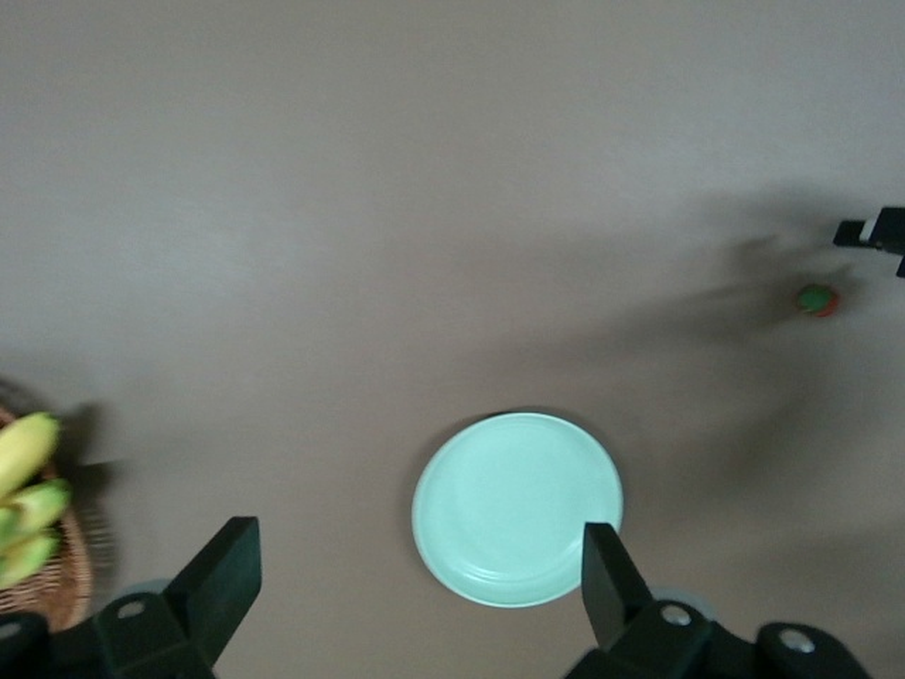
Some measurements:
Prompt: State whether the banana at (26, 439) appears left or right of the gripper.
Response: Looks like left.

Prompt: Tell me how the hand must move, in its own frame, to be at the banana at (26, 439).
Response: Move 0.336m left, 0.037m down and 0.268m forward.

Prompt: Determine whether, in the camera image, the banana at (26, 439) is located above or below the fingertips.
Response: The banana at (26, 439) appears above the fingertips in the camera image.

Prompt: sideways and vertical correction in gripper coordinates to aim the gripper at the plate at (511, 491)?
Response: Go 0.063m right and 0.113m down.

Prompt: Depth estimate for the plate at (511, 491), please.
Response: Estimated at 0.538m.

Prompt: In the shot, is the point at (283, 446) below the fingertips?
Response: No.

